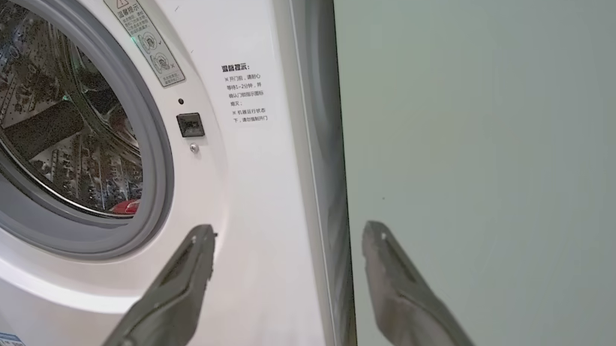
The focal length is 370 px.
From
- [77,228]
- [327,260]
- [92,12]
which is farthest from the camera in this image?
[77,228]

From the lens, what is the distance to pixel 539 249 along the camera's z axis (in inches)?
13.05

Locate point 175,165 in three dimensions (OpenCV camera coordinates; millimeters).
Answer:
(-133, -7, 359)

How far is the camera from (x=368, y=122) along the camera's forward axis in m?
0.29

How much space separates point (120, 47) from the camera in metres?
0.30

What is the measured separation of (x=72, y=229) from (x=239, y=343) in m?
0.27

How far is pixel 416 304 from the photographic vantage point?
76 millimetres

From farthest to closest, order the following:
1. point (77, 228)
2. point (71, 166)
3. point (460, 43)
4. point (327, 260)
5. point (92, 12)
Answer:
point (71, 166), point (77, 228), point (327, 260), point (92, 12), point (460, 43)

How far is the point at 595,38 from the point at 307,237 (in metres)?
0.26

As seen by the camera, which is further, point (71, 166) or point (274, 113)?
point (71, 166)

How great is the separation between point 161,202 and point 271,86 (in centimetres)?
19.3

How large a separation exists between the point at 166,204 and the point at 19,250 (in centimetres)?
27.3

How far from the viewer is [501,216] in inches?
12.55

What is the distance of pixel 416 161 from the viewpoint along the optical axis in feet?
0.99

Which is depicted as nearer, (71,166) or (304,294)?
(304,294)

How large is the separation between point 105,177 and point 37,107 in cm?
16.8

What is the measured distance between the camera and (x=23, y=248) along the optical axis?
0.47 m

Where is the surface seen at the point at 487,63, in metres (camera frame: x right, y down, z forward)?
(0.123, -0.075, 0.258)

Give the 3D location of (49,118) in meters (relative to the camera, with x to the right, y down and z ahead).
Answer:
(-0.464, -0.097, 0.622)

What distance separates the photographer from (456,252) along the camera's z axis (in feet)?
1.13

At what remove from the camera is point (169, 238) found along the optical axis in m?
0.42

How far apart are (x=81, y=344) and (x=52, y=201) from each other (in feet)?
0.76

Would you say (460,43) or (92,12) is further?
(92,12)
